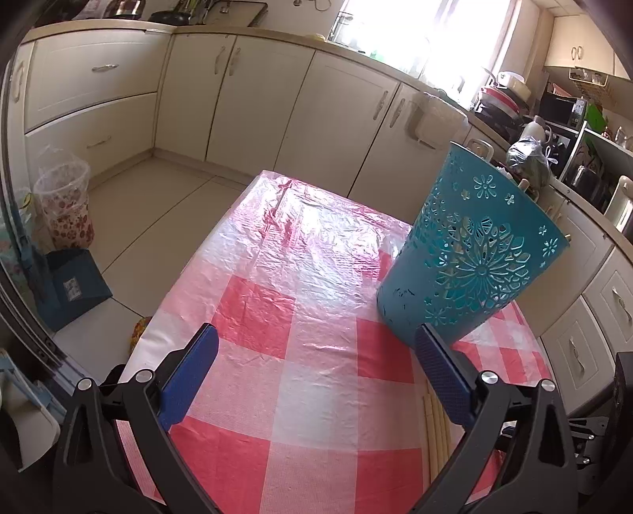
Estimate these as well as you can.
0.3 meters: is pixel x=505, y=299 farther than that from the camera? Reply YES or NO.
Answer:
NO.
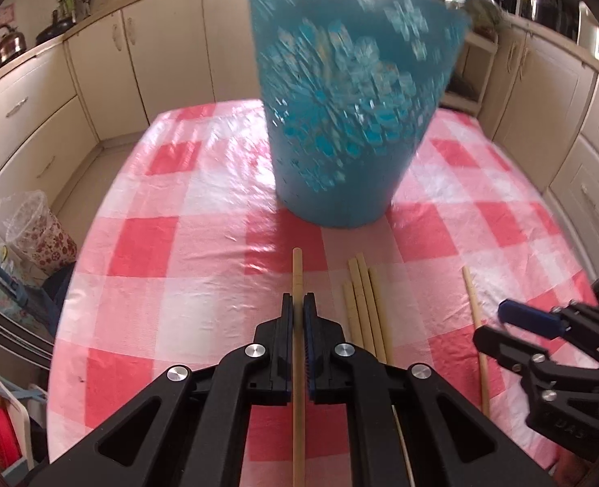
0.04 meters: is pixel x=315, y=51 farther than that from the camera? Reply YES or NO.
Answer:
YES.
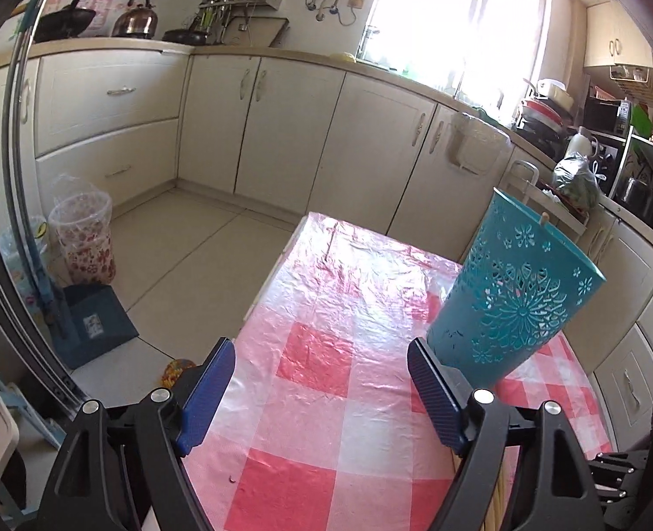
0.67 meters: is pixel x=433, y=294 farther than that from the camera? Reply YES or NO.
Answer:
NO.
